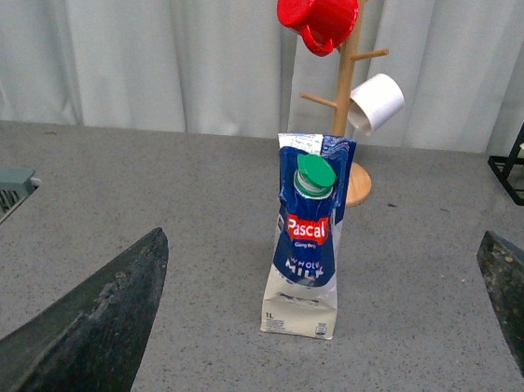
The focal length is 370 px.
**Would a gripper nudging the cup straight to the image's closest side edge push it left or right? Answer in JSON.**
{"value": "right"}

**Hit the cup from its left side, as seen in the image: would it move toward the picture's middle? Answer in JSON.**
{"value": "no"}

